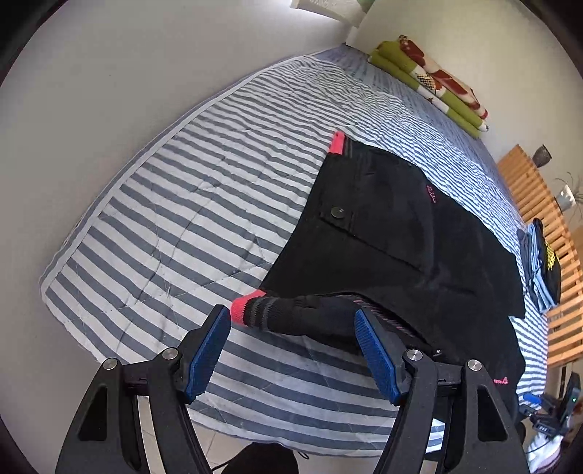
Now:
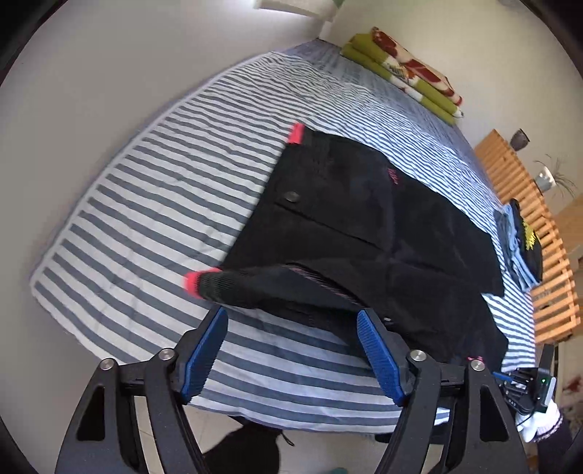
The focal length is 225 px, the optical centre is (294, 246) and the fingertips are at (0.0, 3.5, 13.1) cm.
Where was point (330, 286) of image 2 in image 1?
[385, 316]
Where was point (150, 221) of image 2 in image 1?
[181, 230]
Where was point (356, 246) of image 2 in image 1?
[400, 269]
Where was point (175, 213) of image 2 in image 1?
[210, 223]
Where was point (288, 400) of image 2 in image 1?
[327, 427]
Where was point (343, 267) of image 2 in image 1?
[397, 295]
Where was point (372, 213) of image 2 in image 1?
[414, 234]
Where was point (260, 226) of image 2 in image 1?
[304, 243]
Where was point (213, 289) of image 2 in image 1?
[261, 317]
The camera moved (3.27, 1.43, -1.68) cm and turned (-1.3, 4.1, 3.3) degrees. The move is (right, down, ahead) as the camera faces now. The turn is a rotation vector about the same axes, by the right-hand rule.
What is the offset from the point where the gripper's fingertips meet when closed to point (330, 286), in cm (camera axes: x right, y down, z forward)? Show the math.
Match in image 1: (385, 316)
Lens distortion: too large to triangulate
Estimated depth ≈ 17.8 cm
Right of the camera = (x − centre x) × depth / focal length = (330 − 294) × 17.8 / 225 = 2.8 cm
Down from the camera = (y − centre y) × depth / focal length = (286 − 246) × 17.8 / 225 = 3.2 cm
Offset = (right, down, depth) − fingertips = (2.8, 3.2, 17.8) − (0.0, 3.5, 13.1) = (2.8, -0.3, 4.7) cm
Is that point where the fingertips would close? no
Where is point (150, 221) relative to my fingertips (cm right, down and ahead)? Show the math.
Match in image 1: (181, 230)
Lens distortion: too large to triangulate
Estimated depth ≈ 21.1 cm
Right of the camera ≈ -16.0 cm
Down from the camera ≈ -2.8 cm
Offset = (right, down, depth) − fingertips = (-16.0, -2.8, 21.1) − (0.0, 3.5, 13.1) = (-16.0, -6.3, 8.0) cm
Is that point where the fingertips would close? no
